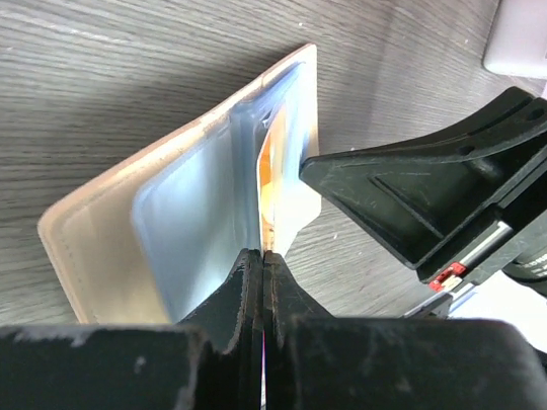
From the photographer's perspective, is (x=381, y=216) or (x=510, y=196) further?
(x=381, y=216)

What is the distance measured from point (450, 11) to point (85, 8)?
0.276 meters

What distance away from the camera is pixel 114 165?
147mm

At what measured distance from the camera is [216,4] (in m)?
0.156

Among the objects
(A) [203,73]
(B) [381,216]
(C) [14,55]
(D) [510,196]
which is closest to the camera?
(C) [14,55]

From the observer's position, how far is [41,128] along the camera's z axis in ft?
0.408

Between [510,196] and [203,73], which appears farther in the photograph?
[510,196]

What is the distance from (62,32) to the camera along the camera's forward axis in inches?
4.75

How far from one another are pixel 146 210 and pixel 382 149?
124mm

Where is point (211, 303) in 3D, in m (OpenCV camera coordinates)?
(-0.015, 0.023, 0.093)

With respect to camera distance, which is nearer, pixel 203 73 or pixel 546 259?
pixel 203 73

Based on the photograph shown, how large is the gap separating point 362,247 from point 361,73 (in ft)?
0.459

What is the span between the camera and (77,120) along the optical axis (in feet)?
0.433

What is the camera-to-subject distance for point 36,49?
0.117m

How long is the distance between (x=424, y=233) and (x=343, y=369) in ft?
0.638

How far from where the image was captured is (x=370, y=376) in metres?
0.031

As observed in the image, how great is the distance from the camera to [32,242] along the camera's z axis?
13.4 centimetres

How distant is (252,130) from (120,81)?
55 millimetres

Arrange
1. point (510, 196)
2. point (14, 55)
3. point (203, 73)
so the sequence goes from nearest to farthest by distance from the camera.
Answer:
1. point (14, 55)
2. point (203, 73)
3. point (510, 196)

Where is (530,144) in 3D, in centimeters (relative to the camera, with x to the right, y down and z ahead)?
(11.6, -2.7, 18.0)

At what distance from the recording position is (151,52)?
143mm

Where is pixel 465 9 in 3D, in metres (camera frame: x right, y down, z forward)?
(0.154, -0.157, 0.320)

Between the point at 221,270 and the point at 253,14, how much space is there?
0.384 ft
